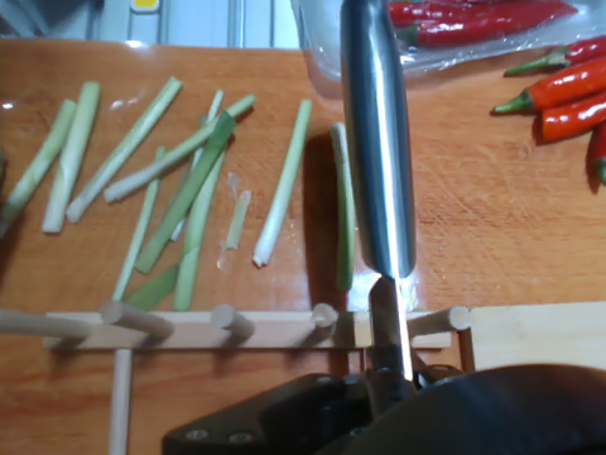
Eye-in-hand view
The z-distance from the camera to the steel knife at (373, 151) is 0.178 metres.
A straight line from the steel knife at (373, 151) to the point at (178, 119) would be 0.197 metres long.
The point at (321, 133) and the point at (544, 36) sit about 0.145 metres from each other.
